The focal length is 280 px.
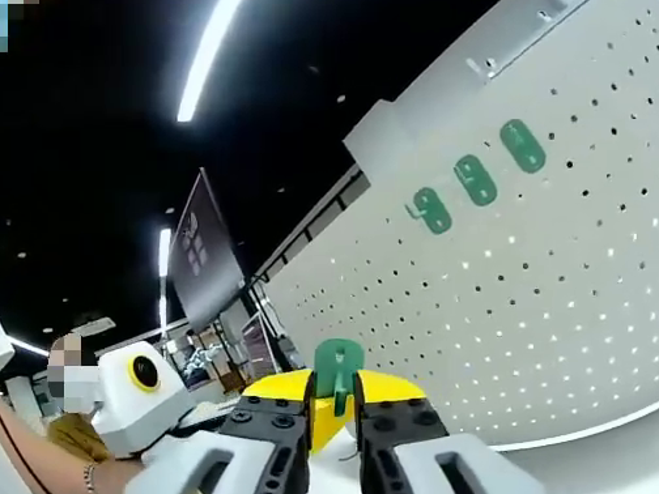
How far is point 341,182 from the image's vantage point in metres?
3.94

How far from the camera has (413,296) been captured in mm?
283

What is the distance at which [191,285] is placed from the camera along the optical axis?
2.977ft

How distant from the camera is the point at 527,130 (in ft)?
0.53

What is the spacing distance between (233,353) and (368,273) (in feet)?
13.71

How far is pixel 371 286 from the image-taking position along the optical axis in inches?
12.71

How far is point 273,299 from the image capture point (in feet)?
1.66

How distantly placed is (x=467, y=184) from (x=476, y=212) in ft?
0.08

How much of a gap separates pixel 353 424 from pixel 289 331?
218mm

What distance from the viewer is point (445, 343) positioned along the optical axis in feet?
0.88

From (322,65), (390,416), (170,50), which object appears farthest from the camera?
(322,65)

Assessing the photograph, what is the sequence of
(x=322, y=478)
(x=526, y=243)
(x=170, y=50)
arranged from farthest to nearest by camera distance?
(x=170, y=50)
(x=322, y=478)
(x=526, y=243)

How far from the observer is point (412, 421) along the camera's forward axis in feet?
0.23

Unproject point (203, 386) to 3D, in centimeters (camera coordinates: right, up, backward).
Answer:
(-203.7, -226.7, -374.2)

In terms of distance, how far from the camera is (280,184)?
3.52m

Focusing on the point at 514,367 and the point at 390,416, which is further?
the point at 514,367

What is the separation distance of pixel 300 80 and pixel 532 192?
2461 mm

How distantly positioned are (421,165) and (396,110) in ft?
9.56

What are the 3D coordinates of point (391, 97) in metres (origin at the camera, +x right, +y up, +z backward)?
(0.703, 1.686, -2.742)

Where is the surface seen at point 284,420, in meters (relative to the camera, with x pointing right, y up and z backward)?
(-0.013, -0.049, -0.066)

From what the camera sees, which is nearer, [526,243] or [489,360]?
[526,243]

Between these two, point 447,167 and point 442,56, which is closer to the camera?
point 447,167

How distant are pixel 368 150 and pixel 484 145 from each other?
2.94 metres
